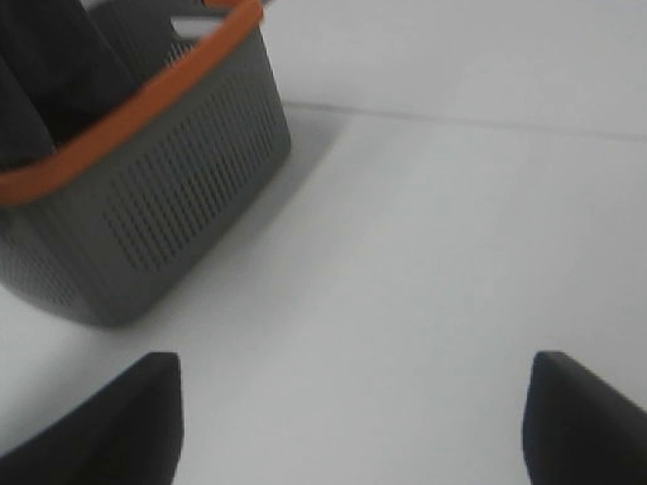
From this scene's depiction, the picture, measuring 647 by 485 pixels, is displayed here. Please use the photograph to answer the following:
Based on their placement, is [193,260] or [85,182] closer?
[85,182]

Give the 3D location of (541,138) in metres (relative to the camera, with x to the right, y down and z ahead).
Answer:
(0.233, -0.111, 0.666)

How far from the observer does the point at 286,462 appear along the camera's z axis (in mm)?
477

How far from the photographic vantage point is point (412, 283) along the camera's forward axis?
22.33 inches

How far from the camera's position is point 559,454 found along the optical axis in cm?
10.4

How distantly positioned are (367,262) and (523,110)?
0.899 feet

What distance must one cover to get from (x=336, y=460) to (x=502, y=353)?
0.151m

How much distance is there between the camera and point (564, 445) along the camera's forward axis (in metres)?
0.102

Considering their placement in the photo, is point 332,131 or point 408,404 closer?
point 408,404

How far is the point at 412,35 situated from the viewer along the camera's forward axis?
0.926 metres

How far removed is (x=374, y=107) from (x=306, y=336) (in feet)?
1.191

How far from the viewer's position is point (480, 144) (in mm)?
688

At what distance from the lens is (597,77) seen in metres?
0.718

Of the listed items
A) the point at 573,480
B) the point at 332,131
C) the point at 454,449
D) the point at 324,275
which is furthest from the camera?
the point at 332,131

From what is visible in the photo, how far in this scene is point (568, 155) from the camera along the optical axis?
63.4 cm

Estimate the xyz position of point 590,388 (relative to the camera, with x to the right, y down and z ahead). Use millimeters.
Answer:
(43, 24, 101)

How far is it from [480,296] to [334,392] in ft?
0.488

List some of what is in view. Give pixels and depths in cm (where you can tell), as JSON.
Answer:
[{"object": "basket", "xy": [152, 179], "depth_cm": 56.9}, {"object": "towel", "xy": [12, 66]}]
